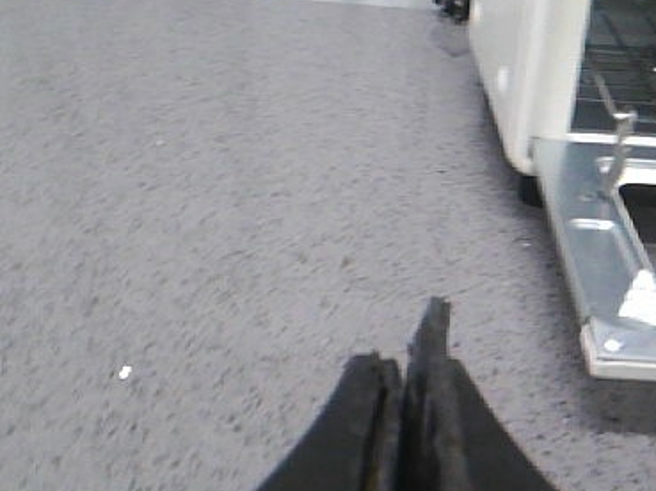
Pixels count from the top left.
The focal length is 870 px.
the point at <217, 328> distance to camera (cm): 33.9
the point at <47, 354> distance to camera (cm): 32.4
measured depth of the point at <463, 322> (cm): 34.4
